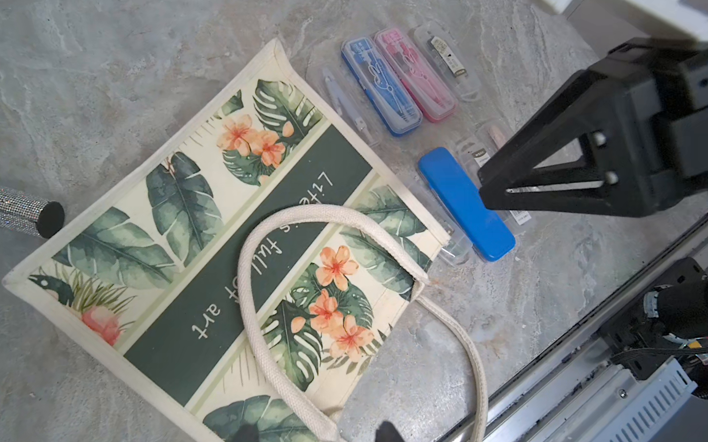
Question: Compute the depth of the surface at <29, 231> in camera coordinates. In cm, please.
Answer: approximately 29.3 cm

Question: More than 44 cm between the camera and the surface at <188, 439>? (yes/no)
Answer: no

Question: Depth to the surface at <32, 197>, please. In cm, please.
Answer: approximately 29.7 cm

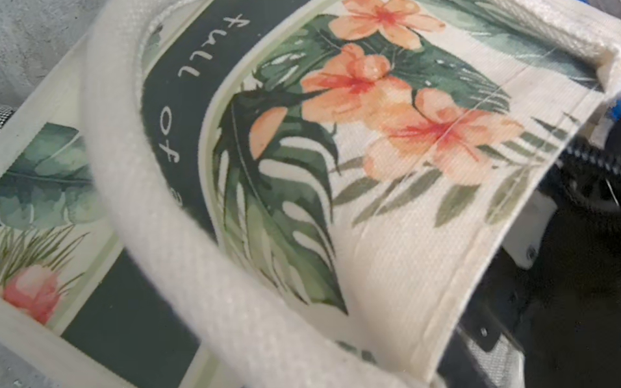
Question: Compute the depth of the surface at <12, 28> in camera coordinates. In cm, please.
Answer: approximately 40.3 cm

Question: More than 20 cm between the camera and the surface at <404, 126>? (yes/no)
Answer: no

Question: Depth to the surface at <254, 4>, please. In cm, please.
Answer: approximately 16.8 cm

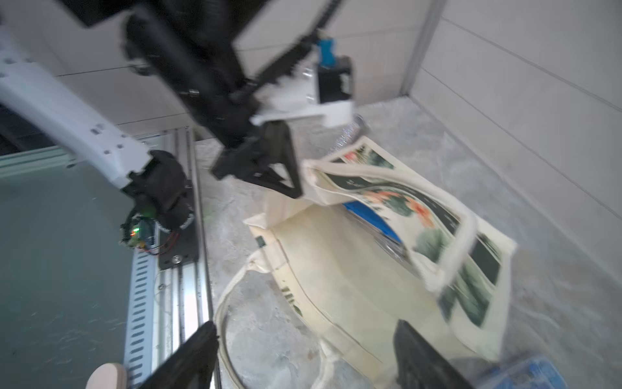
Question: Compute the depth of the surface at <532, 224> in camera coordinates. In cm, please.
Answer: approximately 47.5 cm

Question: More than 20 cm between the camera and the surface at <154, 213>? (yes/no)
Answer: yes

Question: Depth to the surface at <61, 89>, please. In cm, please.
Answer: approximately 27.2 cm

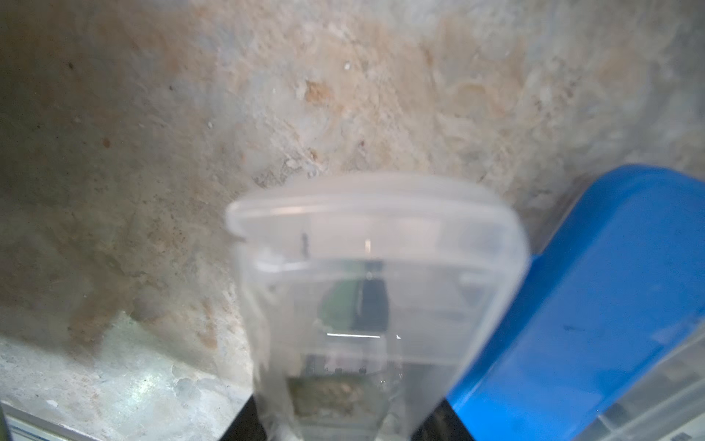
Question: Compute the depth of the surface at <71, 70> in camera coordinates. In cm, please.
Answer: approximately 9.4 cm

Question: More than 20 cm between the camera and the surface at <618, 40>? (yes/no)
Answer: no

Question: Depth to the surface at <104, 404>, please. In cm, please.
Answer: approximately 17.0 cm

